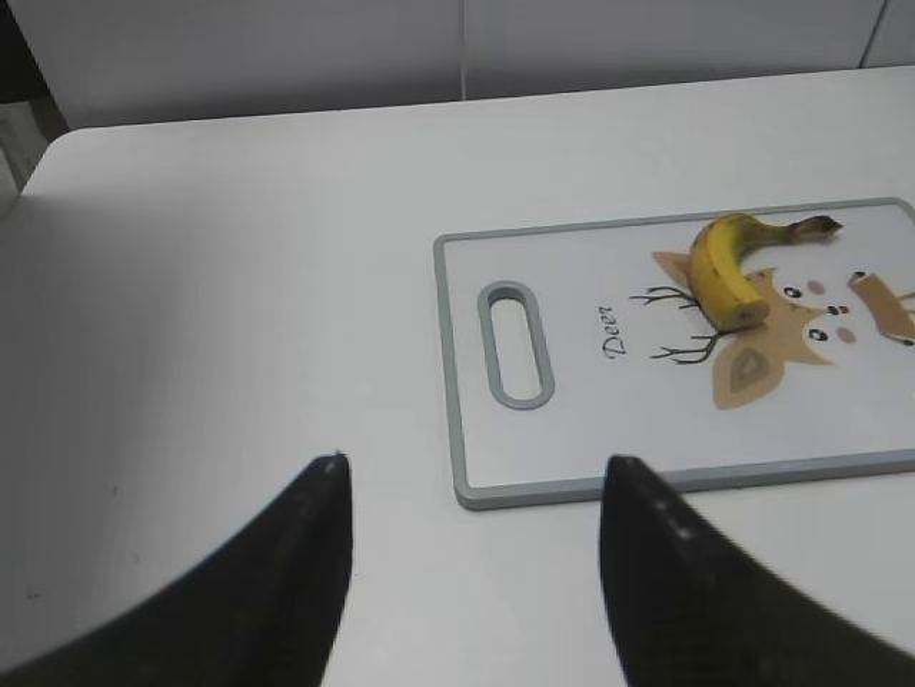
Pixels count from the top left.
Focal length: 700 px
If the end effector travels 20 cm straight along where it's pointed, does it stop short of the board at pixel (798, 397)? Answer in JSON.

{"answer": true}

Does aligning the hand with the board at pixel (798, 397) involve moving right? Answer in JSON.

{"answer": true}

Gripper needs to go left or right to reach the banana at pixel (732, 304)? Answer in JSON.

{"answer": "right"}

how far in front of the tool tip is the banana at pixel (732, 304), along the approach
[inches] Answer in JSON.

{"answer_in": 12.4}

